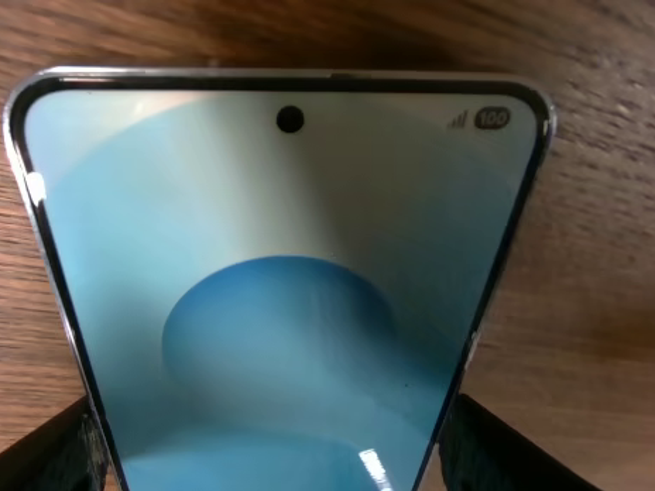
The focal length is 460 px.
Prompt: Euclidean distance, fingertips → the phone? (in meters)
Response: Approx. 0.049 m

